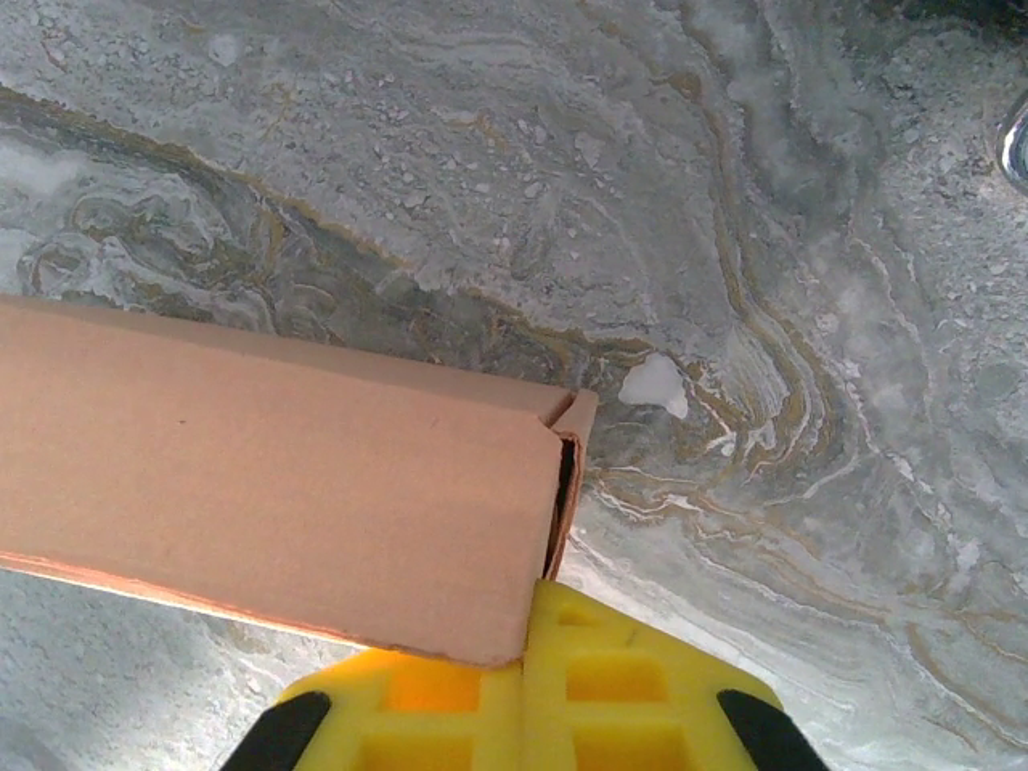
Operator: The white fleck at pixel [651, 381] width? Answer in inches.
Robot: 0.7 inches
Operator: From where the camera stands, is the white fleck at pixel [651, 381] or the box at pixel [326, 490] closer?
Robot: the box
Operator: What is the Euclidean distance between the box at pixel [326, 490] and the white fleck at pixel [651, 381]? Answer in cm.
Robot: 12.9 centimeters
